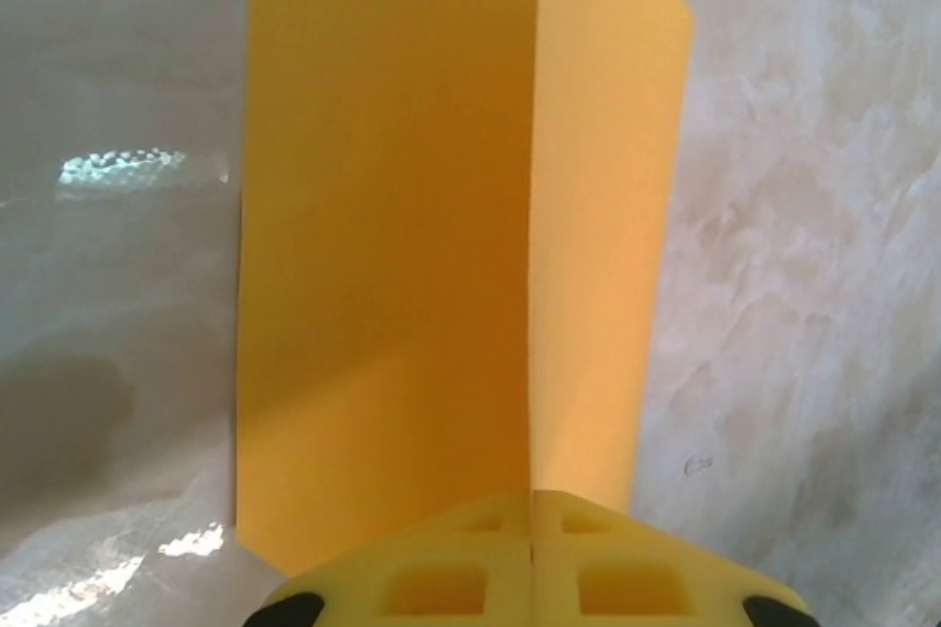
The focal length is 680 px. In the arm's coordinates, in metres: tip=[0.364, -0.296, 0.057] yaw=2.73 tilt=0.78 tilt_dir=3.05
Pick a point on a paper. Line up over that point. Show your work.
Paper: at (394, 329)
Spot straight below the gripper: (386, 431)
Offset right in the image ≈ 0.003 m
Offset up in the image ≈ 0.019 m
Image right, in the arm's axes = (cos(yaw), sin(yaw)) = (cos(2.73), sin(2.73)) = (-0.916, 0.400)
Image up, in the arm's axes = (-sin(yaw), cos(yaw)) = (-0.400, -0.916)
Move = offset right × image right + offset up × image up = 0.003 × (-0.916, 0.400) + 0.019 × (-0.400, -0.916) = (-0.010, -0.016) m
Goal = tip + move = (0.364, -0.296) + (-0.010, -0.016) = (0.354, -0.312) m
Distance to move = √((-0.010)² + (-0.016)²) = 0.019 m
Already lined up (within 0.02 m)? 0.019 < 0.02, so yes
